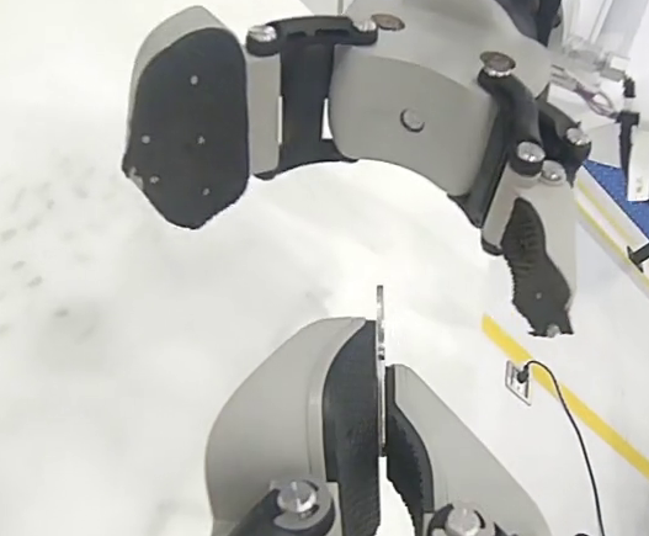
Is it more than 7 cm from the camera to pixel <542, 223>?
yes
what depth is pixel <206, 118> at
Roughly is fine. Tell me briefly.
Roughly 17 cm.
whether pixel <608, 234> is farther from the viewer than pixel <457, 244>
yes
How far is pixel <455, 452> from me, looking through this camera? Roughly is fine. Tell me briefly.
Approximately 10 cm.
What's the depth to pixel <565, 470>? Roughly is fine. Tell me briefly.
The depth is 176 cm.
